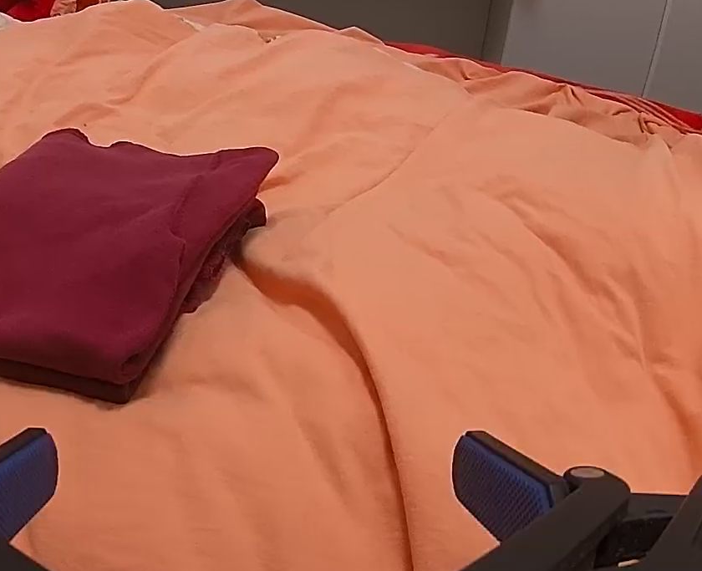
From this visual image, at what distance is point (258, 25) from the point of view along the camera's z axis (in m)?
1.243

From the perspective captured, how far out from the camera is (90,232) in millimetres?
358

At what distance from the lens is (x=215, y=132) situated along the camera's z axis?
1.944ft

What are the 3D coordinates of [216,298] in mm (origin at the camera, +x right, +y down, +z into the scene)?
(-78, 7, 353)

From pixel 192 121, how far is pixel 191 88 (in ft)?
0.268

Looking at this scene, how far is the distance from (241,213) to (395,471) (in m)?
0.206

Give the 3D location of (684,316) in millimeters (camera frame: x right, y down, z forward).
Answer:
(259, 23, 426)

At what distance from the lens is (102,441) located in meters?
0.262

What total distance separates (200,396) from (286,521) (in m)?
0.076

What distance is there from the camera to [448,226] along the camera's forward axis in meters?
0.465

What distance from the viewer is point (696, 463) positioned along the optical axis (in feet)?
1.133

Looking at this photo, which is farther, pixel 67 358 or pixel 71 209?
pixel 71 209

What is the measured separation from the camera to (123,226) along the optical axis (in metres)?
0.362

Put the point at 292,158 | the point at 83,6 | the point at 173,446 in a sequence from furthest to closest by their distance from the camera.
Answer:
the point at 83,6, the point at 292,158, the point at 173,446

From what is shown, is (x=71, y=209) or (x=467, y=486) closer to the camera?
(x=467, y=486)

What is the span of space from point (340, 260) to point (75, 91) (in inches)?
17.78

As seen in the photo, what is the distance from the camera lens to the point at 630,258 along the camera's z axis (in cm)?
44.4

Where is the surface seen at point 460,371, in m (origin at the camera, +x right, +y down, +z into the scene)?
(0.060, 0.046, 0.328)

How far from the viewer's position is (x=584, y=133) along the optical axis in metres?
0.697

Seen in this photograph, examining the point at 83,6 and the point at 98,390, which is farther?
the point at 83,6

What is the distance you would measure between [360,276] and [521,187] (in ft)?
0.721

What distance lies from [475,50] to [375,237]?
6.835 ft

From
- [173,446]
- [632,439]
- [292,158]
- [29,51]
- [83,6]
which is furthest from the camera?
[83,6]
